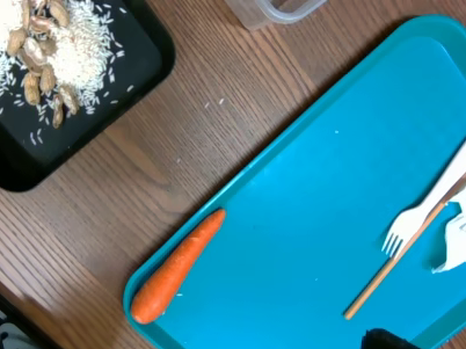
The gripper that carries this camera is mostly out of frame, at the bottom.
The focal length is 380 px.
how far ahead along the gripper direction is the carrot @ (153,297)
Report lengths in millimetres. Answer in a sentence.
The fingertips would come level with the carrot @ (153,297) after a forward move of 215 millimetres.
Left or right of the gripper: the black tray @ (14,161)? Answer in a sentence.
With the gripper as reference, the black tray @ (14,161) sits to the left.
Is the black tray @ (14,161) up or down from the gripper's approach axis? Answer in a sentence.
To aim directly at the black tray @ (14,161), the end effector must shift, in its own frame, down.
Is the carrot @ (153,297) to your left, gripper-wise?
Yep.
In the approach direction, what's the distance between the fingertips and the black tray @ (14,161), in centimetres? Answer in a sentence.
The forward distance from the fingertips along the gripper's axis to the black tray @ (14,161) is 26 centimetres.
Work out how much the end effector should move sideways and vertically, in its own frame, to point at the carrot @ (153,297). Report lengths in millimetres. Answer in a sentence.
To line the gripper up with the carrot @ (153,297) in its own frame, it should move 27 millimetres left and 161 millimetres down.
